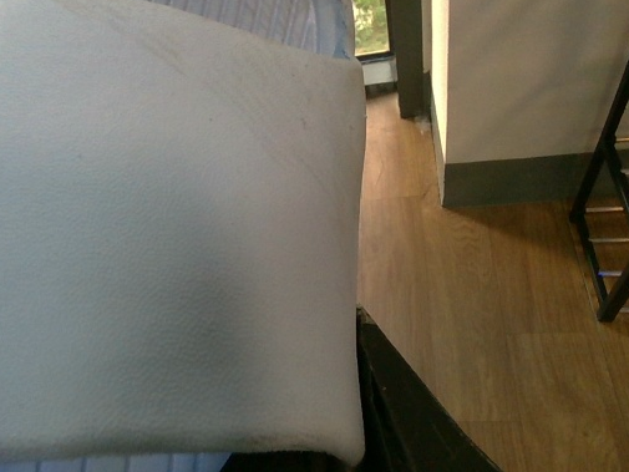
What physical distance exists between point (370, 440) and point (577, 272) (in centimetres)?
75.7

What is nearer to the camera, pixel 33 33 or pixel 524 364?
pixel 33 33

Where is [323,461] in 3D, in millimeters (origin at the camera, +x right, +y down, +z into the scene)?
(1, 28, 62)

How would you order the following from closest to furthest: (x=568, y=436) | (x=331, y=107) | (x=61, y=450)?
1. (x=61, y=450)
2. (x=331, y=107)
3. (x=568, y=436)

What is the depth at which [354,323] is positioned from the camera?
8.0 cm

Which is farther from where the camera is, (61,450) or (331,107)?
(331,107)

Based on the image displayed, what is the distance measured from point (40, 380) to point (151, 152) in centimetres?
3.0

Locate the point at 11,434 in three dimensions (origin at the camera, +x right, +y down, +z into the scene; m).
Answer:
(-0.034, 0.022, 0.055)

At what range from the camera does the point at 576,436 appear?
0.625 metres

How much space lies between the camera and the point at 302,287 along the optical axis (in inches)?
2.77

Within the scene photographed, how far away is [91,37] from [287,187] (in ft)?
0.114

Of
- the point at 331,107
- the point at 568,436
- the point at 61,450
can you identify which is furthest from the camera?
the point at 568,436

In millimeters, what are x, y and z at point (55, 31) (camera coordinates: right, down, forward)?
(-37, -29, 67)

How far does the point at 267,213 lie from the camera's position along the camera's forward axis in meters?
0.068

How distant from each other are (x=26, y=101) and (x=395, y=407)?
0.214 feet

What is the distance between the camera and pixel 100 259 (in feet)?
0.194

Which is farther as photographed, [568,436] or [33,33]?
[568,436]

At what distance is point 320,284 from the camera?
73 millimetres

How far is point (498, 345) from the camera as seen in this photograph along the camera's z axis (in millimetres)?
695

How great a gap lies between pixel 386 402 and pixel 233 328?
0.080 ft

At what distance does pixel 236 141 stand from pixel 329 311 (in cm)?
2.8

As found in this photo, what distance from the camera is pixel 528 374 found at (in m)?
0.670

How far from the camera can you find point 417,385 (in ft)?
0.246
